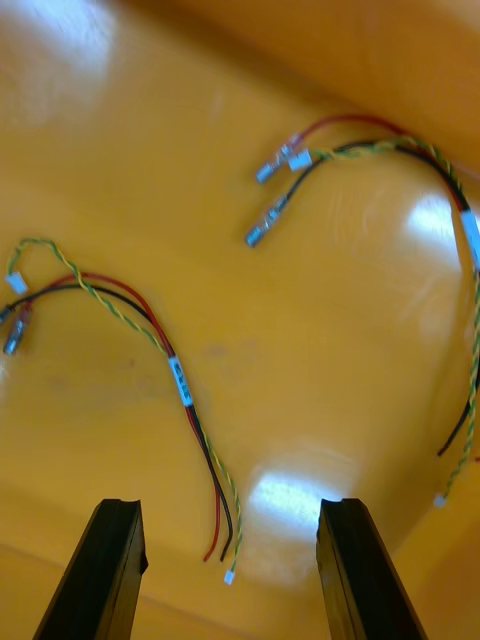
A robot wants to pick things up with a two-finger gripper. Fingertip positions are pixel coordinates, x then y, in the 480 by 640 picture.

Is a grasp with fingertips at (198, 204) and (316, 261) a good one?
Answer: Yes

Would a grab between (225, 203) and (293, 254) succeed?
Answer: Yes

